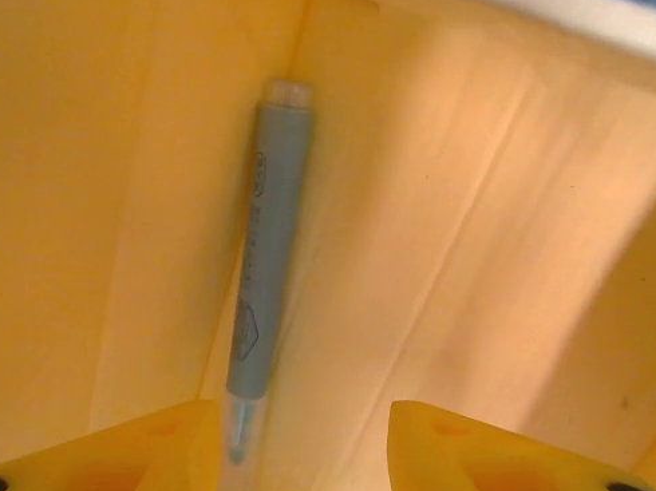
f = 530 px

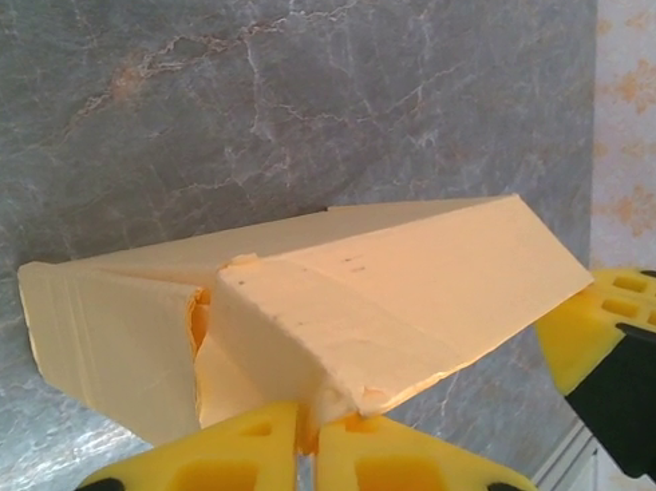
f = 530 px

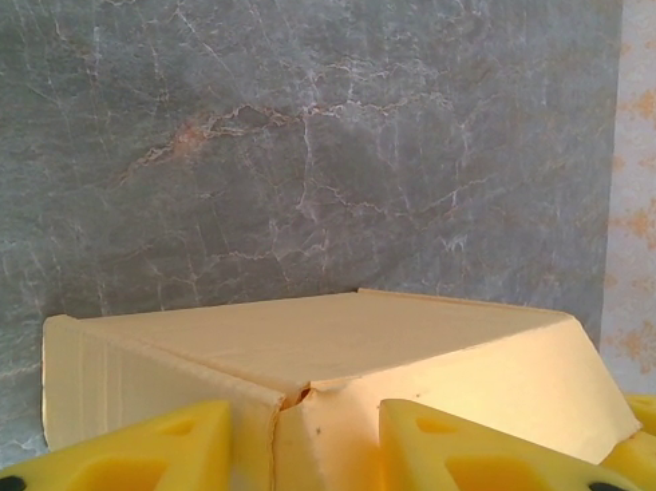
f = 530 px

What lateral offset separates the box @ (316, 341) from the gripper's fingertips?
Right by 0.3 cm.
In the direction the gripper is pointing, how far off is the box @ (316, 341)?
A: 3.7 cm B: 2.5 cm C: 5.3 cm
A
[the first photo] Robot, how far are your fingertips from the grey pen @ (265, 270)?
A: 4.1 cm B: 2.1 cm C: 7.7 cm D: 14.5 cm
A
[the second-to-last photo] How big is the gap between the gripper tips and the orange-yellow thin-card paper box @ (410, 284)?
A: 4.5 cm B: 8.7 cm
A
